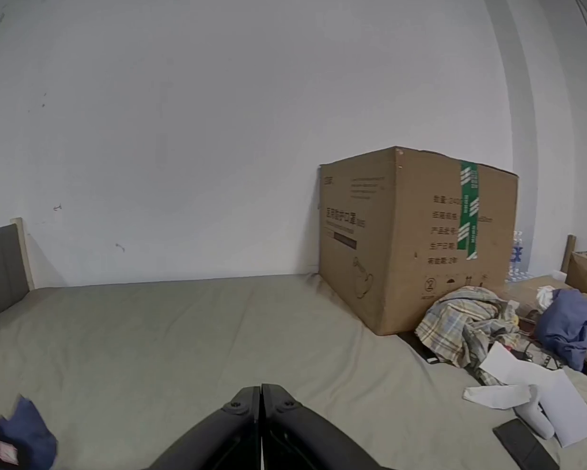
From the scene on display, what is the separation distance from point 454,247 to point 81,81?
1634 mm

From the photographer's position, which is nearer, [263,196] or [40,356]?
[40,356]

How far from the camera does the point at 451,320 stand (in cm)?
57.2

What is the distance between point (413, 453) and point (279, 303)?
64.7cm

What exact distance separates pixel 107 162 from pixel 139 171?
0.557ft

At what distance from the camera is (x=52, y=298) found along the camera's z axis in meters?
0.827

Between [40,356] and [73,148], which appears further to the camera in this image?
[73,148]

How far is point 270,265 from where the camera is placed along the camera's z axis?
1.205 m

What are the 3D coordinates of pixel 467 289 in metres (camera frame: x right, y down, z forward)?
(0.499, 0.137, 0.662)

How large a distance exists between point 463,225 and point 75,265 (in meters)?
1.564

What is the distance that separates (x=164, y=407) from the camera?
1.257 feet

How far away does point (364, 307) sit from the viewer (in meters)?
0.781

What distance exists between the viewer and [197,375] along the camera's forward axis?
489 mm

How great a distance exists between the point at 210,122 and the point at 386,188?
78.5 centimetres

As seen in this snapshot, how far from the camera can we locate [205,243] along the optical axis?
1131 mm

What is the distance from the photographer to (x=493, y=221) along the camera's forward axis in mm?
703

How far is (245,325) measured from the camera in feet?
2.376

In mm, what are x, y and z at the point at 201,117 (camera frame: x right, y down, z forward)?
(-374, -510, 1043)

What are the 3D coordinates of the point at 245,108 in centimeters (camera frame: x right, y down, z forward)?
(-19.4, -54.6, 107.2)

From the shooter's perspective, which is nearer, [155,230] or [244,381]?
[244,381]

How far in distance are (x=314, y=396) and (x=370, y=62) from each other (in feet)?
4.488
